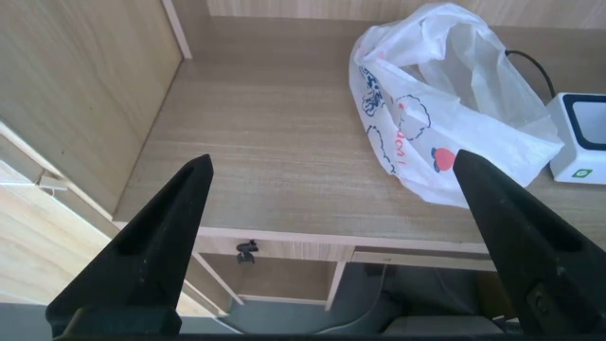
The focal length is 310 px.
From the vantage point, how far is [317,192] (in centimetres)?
40.3

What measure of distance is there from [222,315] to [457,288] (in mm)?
732

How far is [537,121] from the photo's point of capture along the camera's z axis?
15.04 inches

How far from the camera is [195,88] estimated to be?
512 mm

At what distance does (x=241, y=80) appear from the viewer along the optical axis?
52.3cm

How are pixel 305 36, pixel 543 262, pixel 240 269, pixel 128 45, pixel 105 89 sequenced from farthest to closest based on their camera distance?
pixel 240 269 → pixel 305 36 → pixel 128 45 → pixel 105 89 → pixel 543 262

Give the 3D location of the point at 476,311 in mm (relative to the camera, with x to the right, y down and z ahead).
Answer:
(537, 404, 956)

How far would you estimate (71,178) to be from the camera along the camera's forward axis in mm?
320

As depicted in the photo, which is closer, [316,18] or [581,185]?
[581,185]

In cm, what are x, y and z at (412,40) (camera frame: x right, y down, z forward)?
(17.6, -21.7, 49.2)

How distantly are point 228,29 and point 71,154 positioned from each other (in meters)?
0.399

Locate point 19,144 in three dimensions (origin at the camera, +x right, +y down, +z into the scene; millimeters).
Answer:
(-235, -29, 265)

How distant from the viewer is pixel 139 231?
0.090 m

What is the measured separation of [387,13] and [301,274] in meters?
0.694

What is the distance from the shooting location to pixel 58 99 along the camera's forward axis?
29.7 centimetres

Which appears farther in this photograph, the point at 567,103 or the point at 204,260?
the point at 204,260

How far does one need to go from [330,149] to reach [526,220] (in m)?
0.359

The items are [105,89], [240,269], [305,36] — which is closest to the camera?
[105,89]

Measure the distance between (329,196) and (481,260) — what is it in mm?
253

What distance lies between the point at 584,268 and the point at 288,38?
595 mm

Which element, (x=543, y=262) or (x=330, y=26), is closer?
(x=543, y=262)

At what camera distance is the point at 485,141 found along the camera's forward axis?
0.315 meters

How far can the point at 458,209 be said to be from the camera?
1.279ft
